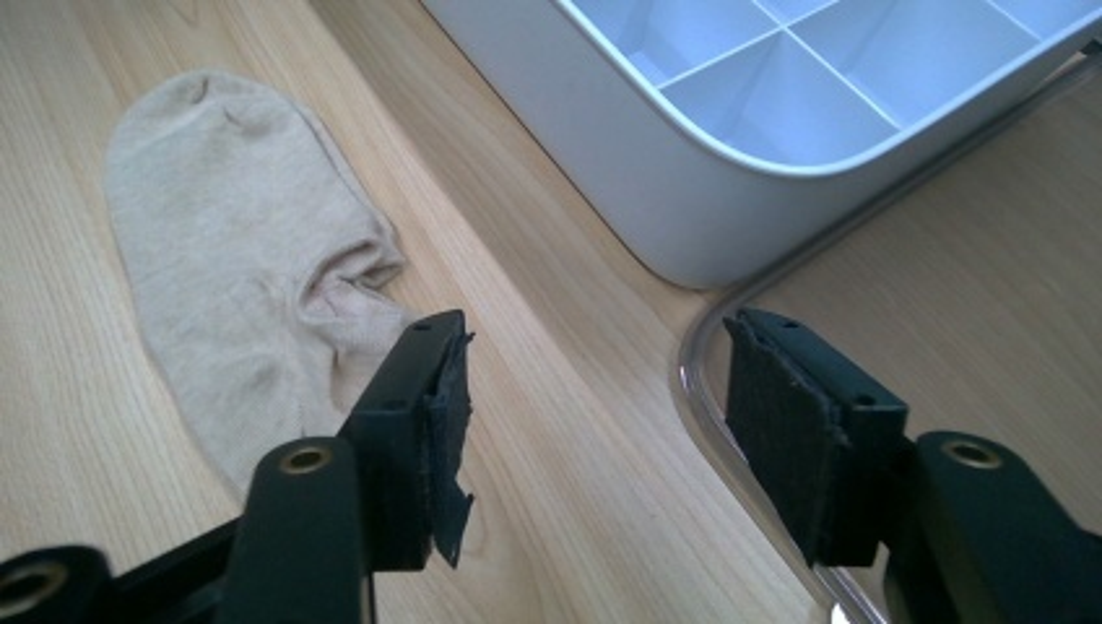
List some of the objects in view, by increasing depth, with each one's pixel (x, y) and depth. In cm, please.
white plastic organizer box: [848, 172], 14.4 cm
beige sock: [256, 258], 20.8 cm

